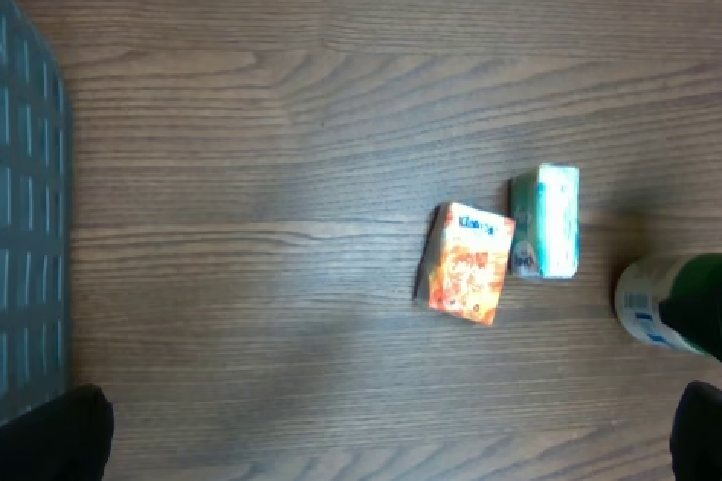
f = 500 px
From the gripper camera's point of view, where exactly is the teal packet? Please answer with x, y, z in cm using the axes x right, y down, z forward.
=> (11.0, -3.2, 32.3)
